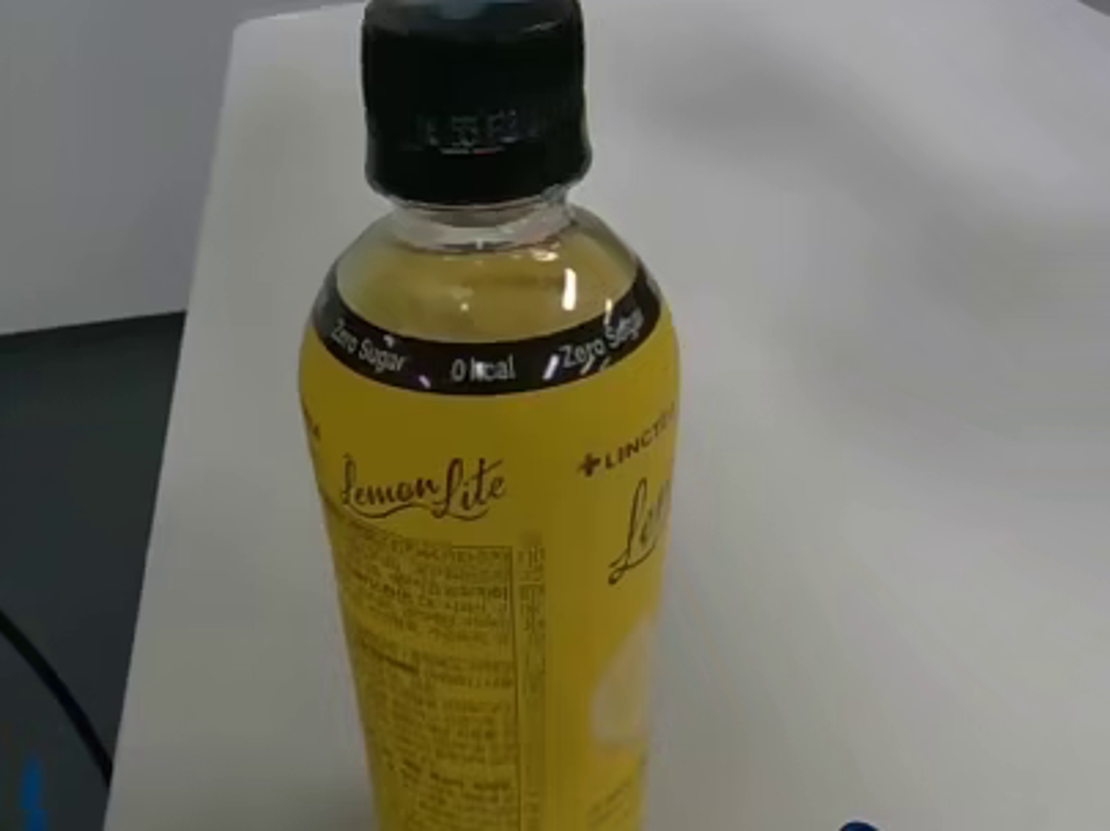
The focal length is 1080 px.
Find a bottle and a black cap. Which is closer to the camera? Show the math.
Bottle: pixel (497, 516), depth ≈ 16.0 cm
Black cap: pixel (475, 83), depth ≈ 13.5 cm
Compare the depths: 13.5 < 16.0
Closer to the camera: black cap
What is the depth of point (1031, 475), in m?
0.377
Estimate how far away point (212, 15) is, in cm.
156.2
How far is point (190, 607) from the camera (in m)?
0.348
